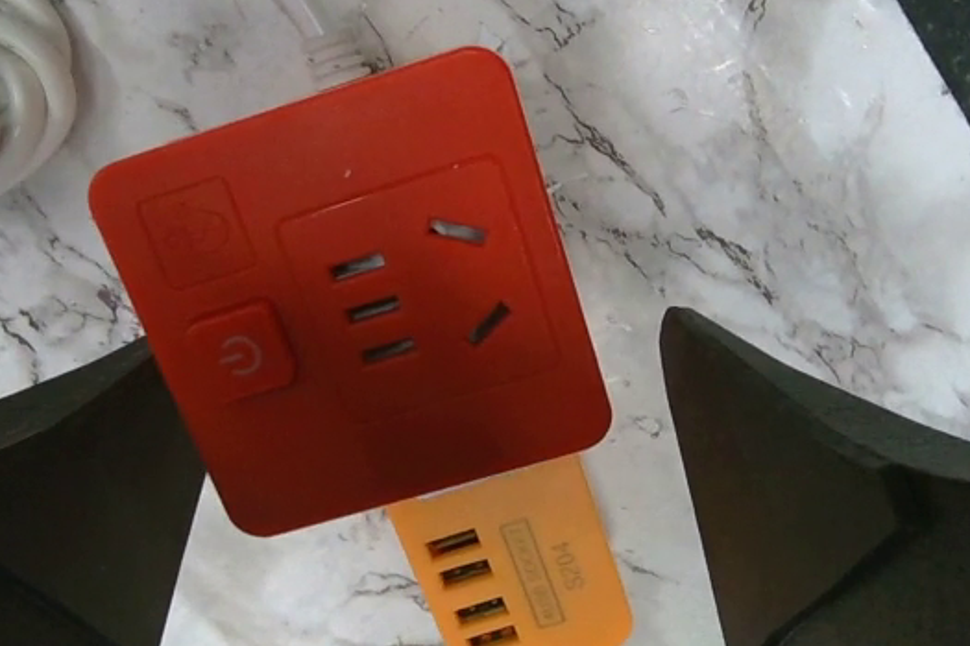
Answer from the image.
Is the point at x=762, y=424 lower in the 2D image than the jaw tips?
yes
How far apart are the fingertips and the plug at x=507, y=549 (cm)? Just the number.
6.7
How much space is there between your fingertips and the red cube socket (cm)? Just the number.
5.5
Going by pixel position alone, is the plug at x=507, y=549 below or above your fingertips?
below
